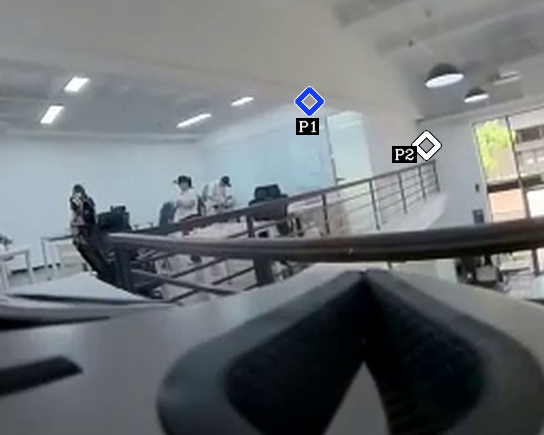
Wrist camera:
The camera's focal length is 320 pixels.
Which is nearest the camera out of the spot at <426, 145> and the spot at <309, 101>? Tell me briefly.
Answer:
Closer: the spot at <309, 101>
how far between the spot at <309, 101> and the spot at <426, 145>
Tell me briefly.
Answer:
Straight line: 3.40 meters.
